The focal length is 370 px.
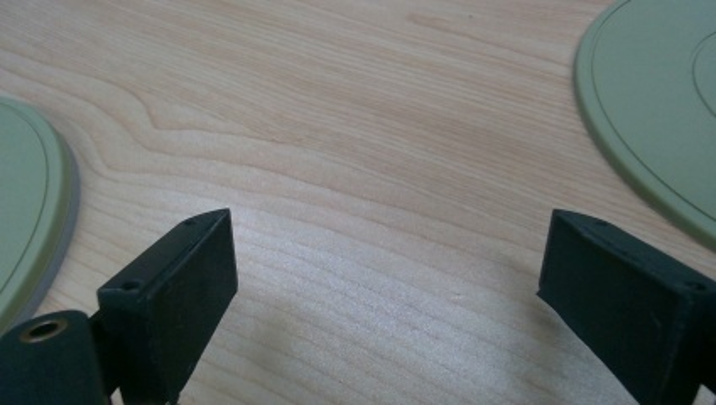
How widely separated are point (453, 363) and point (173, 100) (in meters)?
0.155

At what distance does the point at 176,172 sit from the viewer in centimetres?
14.3

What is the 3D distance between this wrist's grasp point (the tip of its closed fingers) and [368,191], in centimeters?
2.1

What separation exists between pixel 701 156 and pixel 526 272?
0.235 feet

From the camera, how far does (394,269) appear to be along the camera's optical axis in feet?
0.376

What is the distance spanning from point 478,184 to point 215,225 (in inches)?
3.43

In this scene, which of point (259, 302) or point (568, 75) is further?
point (568, 75)

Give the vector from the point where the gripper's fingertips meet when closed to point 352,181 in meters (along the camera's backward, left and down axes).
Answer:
(-0.021, 0.011, -0.014)

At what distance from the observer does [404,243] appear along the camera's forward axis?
0.389 ft

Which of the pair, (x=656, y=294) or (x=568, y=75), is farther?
(x=568, y=75)

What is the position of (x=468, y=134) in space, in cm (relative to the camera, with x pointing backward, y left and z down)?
(-13.8, -4.2, -2.6)

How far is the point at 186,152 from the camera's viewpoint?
5.81 inches

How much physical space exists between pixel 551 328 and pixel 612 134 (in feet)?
0.238

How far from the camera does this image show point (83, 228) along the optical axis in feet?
0.440

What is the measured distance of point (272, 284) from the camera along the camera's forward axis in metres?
0.116

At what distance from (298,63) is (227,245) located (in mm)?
111

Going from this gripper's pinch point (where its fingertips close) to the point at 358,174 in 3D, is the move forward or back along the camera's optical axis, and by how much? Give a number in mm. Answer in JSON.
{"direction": "forward", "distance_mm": 22}

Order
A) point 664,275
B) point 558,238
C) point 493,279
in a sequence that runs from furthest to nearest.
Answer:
1. point 493,279
2. point 558,238
3. point 664,275

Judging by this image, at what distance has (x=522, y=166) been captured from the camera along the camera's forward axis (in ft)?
0.423

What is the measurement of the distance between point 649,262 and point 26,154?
0.199 m

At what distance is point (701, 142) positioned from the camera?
0.397 feet

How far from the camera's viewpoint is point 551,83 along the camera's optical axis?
14.7 cm

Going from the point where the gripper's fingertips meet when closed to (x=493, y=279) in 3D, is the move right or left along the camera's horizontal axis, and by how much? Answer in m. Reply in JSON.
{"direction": "right", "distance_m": 0.032}

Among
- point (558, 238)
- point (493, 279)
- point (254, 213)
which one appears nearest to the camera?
point (558, 238)

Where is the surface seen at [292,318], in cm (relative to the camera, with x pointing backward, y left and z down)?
(-11.0, 1.9, 3.5)

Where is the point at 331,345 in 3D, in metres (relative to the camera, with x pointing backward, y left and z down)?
(-0.105, 0.007, 0.041)

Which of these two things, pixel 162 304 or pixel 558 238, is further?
pixel 558 238
